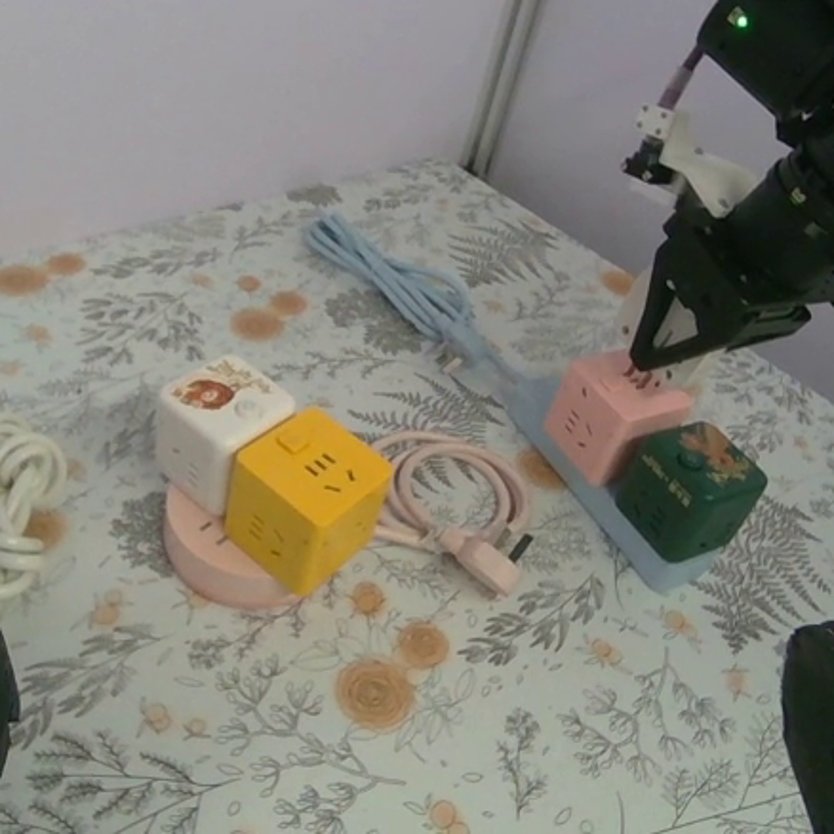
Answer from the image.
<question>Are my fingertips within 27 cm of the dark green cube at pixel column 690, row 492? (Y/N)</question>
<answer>N</answer>
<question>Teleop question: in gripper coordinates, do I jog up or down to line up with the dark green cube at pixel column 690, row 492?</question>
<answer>Down</answer>
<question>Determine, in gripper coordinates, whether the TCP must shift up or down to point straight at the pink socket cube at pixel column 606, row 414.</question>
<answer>Down</answer>
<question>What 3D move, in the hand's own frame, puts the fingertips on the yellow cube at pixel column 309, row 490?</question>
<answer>3.8 cm left; 14.5 cm down; 26.2 cm forward</answer>
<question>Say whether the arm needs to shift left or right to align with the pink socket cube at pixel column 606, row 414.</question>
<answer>Right</answer>
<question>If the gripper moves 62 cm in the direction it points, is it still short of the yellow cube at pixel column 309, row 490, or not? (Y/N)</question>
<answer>N</answer>
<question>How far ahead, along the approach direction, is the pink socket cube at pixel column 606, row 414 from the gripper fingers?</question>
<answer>37.3 cm</answer>
